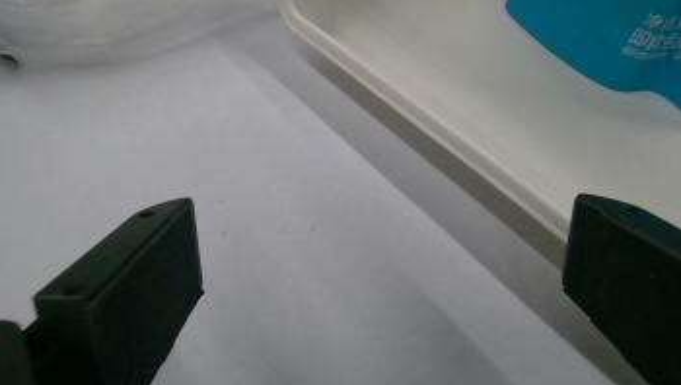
| camera range to the bag at column 80, row 0 (cm) | 15.9 |
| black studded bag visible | no |
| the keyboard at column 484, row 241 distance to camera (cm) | no keyboard in view |
| point column 187, row 98 or point column 224, row 372 farther away | point column 187, row 98 |
